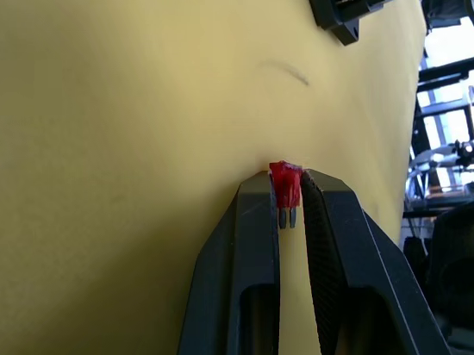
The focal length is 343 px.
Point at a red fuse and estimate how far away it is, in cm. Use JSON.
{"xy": [285, 185], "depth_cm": 9.9}
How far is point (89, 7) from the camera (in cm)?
6.4
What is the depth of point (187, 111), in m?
0.079
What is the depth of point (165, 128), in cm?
7.3
